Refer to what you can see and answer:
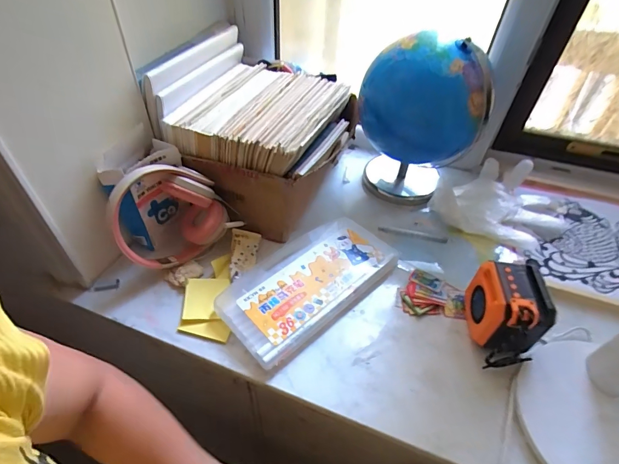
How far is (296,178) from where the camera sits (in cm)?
56.3

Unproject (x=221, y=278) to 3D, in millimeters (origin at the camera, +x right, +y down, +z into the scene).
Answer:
(-145, 76, 589)

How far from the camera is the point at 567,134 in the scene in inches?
31.18

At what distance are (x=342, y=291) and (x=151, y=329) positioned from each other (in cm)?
28.7

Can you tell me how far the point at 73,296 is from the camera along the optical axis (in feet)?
1.818

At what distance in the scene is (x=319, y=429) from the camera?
68.6 cm

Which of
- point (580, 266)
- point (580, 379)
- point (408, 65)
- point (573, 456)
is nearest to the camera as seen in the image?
point (573, 456)

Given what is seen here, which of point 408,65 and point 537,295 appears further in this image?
point 408,65

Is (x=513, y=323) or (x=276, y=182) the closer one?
(x=513, y=323)

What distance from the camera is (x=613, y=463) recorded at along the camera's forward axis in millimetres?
429

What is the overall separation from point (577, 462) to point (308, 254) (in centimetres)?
41.0

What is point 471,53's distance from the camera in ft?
1.896

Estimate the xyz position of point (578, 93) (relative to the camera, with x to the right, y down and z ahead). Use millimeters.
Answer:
(516, -267, 750)

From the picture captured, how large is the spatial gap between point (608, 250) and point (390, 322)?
422 millimetres

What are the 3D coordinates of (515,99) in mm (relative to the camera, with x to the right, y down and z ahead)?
(410, -265, 772)

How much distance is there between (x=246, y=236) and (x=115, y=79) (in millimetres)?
323

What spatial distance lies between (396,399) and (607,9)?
0.736 metres

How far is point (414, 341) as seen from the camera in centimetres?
53.1

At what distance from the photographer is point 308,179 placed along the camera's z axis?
0.578 meters

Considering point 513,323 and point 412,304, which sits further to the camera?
point 412,304

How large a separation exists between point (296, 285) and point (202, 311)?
0.144 meters

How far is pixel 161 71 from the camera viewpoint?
57.8cm

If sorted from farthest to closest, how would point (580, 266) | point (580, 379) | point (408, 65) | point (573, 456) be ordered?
point (580, 266) → point (408, 65) → point (580, 379) → point (573, 456)
